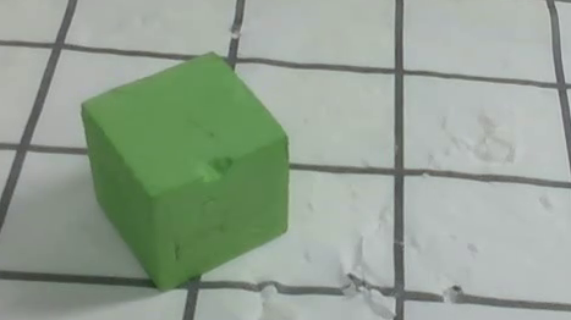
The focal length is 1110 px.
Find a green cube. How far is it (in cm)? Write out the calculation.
Location: (186, 138)
Edge pixels: (147, 77), (234, 256)
Apparent span = √((234 − 147)² + (256 − 77)²) = 199 px
True span ≈ 4.6 cm
Depth = focal length × true span ÷ apparent span = 1110 × 4.6 ÷ 199 = 25.7 cm
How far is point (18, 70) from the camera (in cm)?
30.3
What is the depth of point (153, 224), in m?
0.24
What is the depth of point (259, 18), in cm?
32.9
